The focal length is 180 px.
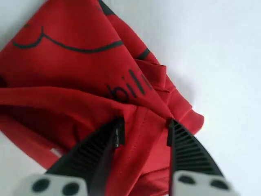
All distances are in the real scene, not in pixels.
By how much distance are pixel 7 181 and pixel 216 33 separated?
0.739 ft

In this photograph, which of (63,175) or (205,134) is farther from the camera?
(205,134)

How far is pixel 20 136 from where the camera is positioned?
0.444ft

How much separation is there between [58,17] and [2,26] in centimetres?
4.8

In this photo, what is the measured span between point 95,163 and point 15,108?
86 mm

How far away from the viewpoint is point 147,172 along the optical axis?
0.152 meters

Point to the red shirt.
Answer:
(73, 69)

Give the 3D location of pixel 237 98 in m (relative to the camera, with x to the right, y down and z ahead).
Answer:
(0.091, 0.001, 0.163)

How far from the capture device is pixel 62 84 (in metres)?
0.138

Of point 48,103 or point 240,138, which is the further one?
point 240,138

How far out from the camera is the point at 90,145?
101 millimetres

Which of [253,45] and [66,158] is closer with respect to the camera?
[66,158]

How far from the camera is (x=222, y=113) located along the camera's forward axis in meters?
0.166

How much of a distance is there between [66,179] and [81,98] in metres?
0.069

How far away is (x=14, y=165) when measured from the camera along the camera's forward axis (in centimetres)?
16.6

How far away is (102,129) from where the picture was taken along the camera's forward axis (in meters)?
0.116

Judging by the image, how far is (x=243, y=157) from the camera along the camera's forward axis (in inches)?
7.09

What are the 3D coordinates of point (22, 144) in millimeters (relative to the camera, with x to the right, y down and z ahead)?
(-84, 35, 137)
